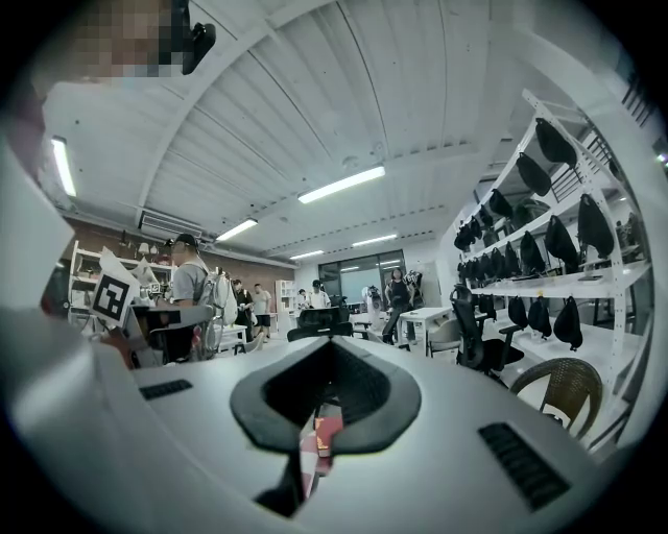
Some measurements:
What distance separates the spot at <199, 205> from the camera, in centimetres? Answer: The spot at <199, 205> sits about 228.5 centimetres away.
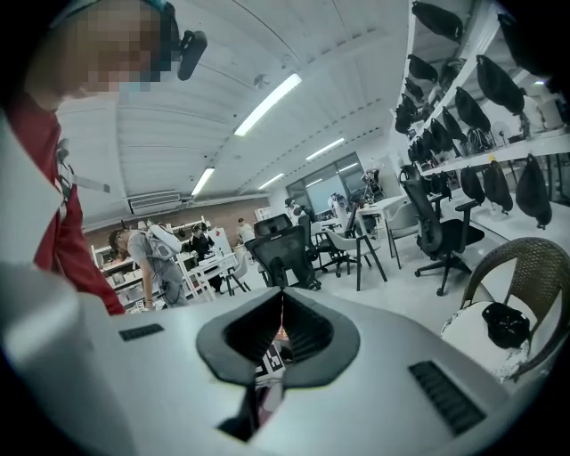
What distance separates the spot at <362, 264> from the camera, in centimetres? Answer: The spot at <362, 264> sits about 184.5 centimetres away.
